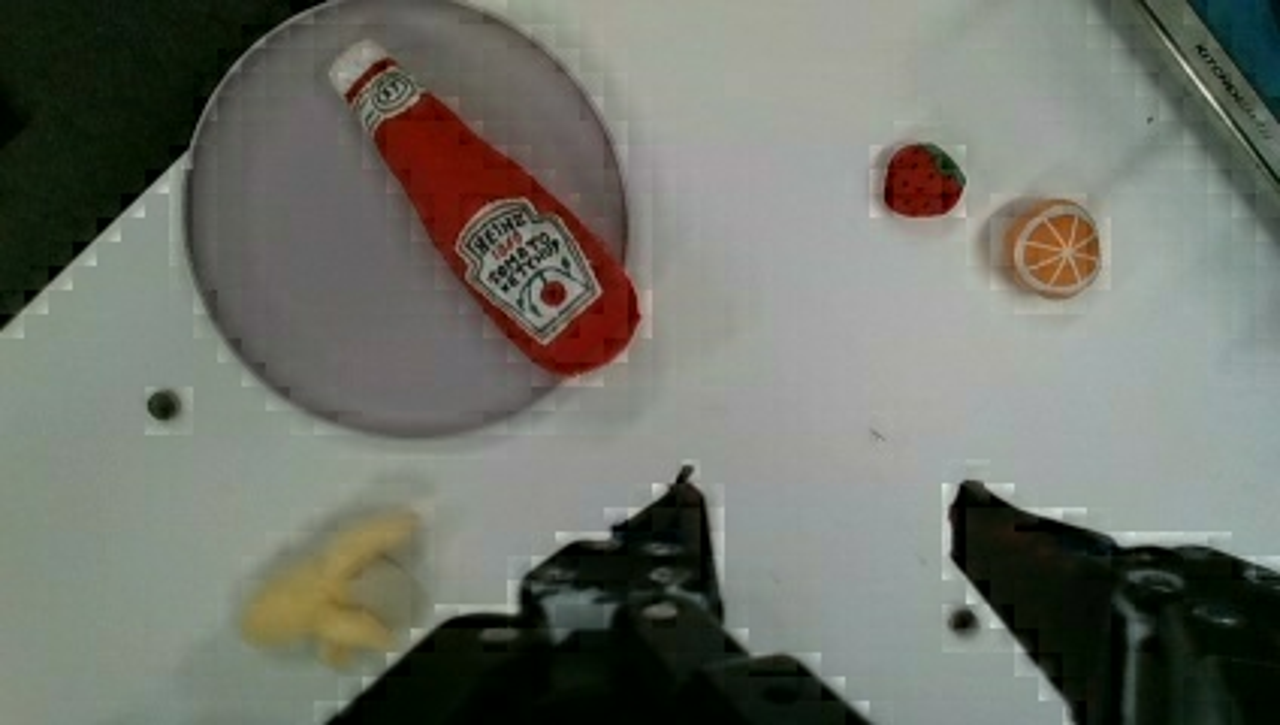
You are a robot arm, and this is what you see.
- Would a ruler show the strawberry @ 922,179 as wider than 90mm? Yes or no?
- No
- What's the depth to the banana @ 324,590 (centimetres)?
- Roughly 52cm
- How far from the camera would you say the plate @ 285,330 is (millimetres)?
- Roughly 510mm
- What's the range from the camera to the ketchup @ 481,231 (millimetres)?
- Roughly 473mm
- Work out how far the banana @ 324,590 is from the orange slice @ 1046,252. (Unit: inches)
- Roughly 18in
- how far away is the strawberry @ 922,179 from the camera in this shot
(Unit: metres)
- Roughly 0.54m
